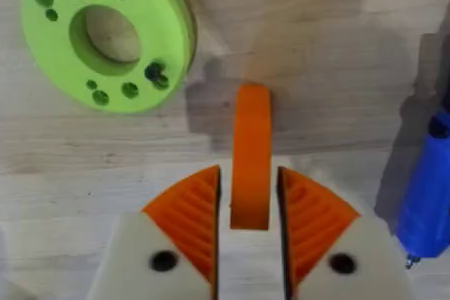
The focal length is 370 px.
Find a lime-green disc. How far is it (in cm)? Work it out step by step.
Position in the image: (118, 87)
Endpoints: (33, 53), (193, 53)
Size in pixels = 193 − 33 = 160 px
Real size ≈ 8.7 cm
Distance = focal length × real size / size in pixels = 370 × 8.7 / 160 = 20.1 cm
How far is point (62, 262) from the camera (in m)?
0.335
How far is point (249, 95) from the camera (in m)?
0.214
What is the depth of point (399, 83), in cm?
22.7
